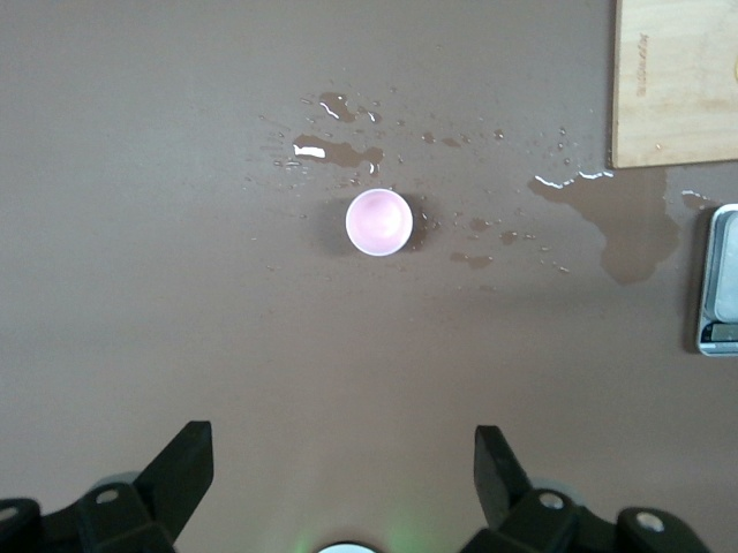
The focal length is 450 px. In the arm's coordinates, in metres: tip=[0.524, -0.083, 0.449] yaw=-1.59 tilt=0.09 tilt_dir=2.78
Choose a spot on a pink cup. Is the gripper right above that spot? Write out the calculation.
Pink cup: at (377, 216)
Going straight down, the gripper lands at: (375, 270)
Gap right in the picture ≈ 0.006 m
Gap up in the picture ≈ 0.075 m
Picture right, in the arm's axes = (cos(yaw), sin(yaw)) = (cos(-1.59), sin(-1.59)) = (-0.019, -1.000)
Picture up, in the arm's axes = (-sin(yaw), cos(yaw)) = (1.000, -0.019)
Move = gap right * picture right + gap up * picture up = 0.006 * (-0.019, -1.000) + 0.075 * (1.000, -0.019) = (0.075, -0.007) m
Target = tip + move = (0.524, -0.083) + (0.075, -0.007) = (0.599, -0.090) m
Length of the move = sqrt(0.075^2 + (-0.007)^2) = 0.075 m
Lined up (within 0.02 m)? 0.075 >= 0.02, so no
